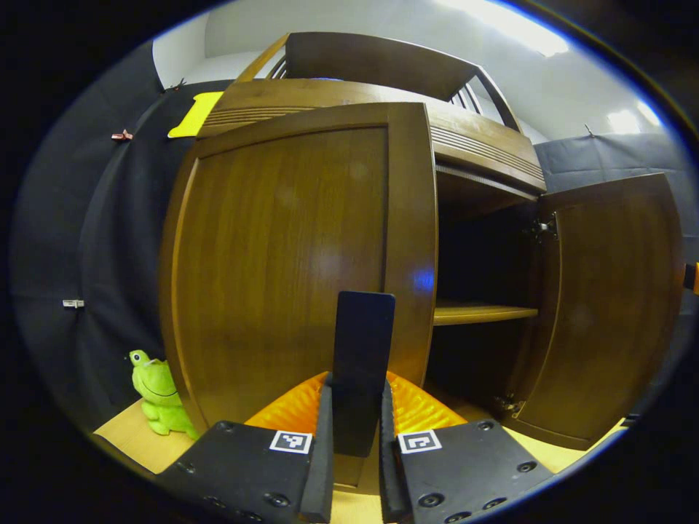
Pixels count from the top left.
Q1. Distance of point 391,439 from the lens? Tell me briefly.
A1. Point 391,439 is at a depth of 65 mm.

Q2. Does point 237,385 fall at a range of less than 100 mm from the camera? Yes or no?
A2. No.

Q3. Is point 183,275 nearer the camera than point 386,183, or is it the reverse? Tell me briefly.
A3. Point 183,275 and point 386,183 differ in depth, and the closer of them is point 386,183.

